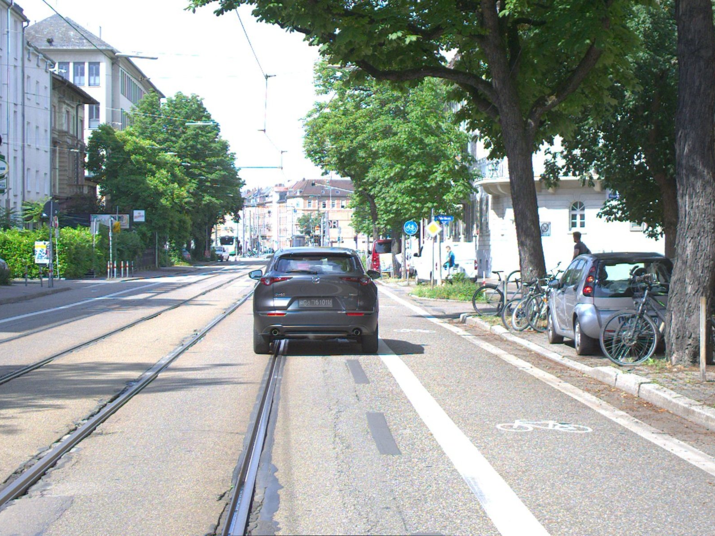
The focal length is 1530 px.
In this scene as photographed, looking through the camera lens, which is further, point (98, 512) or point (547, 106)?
point (547, 106)

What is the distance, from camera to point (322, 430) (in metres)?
13.1

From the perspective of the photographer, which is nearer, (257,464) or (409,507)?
(409,507)

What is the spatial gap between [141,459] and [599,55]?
819 inches

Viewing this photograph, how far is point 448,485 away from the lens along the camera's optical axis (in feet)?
33.0

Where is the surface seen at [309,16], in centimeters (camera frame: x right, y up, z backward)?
(-93, 490, -2998)

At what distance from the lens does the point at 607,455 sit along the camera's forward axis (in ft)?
38.8

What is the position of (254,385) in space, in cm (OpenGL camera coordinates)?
(-116, -131, -1723)

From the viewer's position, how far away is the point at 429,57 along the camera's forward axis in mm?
32140

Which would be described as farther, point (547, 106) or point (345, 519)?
point (547, 106)

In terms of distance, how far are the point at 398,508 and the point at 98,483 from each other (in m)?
2.13

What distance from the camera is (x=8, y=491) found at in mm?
9672

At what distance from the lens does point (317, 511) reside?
903 centimetres

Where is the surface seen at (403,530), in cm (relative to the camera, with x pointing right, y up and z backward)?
(25, -144, -843)

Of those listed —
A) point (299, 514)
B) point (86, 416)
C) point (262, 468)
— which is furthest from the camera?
point (86, 416)

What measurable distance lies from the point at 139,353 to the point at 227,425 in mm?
8752

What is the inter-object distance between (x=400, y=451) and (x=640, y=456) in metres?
1.88

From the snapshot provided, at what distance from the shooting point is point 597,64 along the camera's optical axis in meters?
29.3

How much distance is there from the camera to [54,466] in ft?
35.1

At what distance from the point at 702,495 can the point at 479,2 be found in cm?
2137

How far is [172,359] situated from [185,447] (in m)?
9.40

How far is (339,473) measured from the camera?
10.4m

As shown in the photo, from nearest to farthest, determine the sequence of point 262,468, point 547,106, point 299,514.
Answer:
1. point 299,514
2. point 262,468
3. point 547,106
